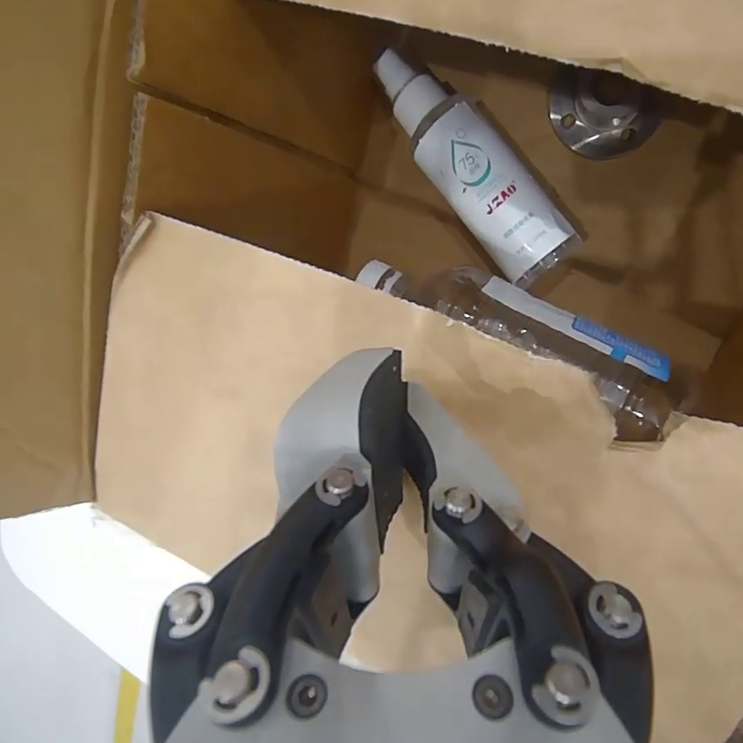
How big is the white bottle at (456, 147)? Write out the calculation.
True size ≈ 13.7 cm
Edges: (382, 53), (552, 267)
Size in pixels = √((552 − 382)² + (267 − 53)²) = 273 px
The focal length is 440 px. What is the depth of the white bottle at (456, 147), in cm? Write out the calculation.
Distance = focal length × true size ÷ size in pixels = 440 × 13.7 ÷ 273 = 22.1 cm
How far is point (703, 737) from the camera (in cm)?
11.0
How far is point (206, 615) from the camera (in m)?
0.07
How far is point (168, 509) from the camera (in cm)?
15.8
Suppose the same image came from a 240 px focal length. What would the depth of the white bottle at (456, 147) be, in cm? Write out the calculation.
Distance = focal length × true size ÷ size in pixels = 240 × 13.7 ÷ 273 = 12.0 cm
